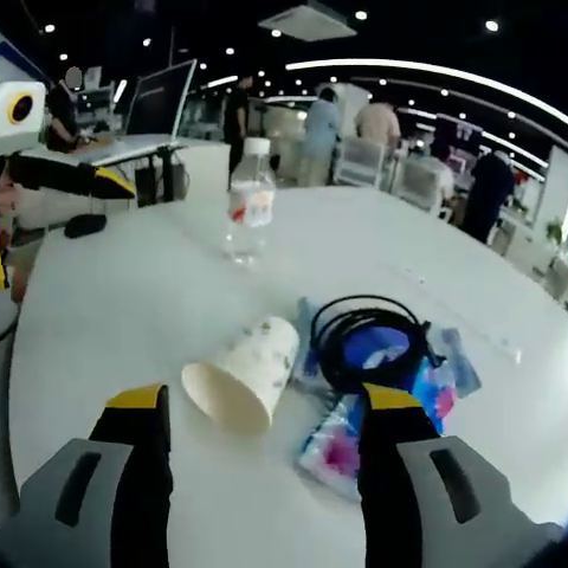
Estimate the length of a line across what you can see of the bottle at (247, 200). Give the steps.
Physical size ≈ 5.6 cm
Edges: (230, 199), (273, 203)
Size in the image = sqrt((273 - 230)^2 + (203 - 199)^2) = 43 px
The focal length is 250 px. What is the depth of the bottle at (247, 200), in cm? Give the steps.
Depth = focal length * physical size / size in the image = 250 * 5.6 / 43 = 32.6 cm
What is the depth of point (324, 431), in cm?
15.8
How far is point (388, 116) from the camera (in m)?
2.06
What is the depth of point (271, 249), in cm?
40.6
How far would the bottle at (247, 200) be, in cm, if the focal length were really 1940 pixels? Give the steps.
Depth = focal length * physical size / size in the image = 1940 * 5.6 / 43 = 252.7 cm
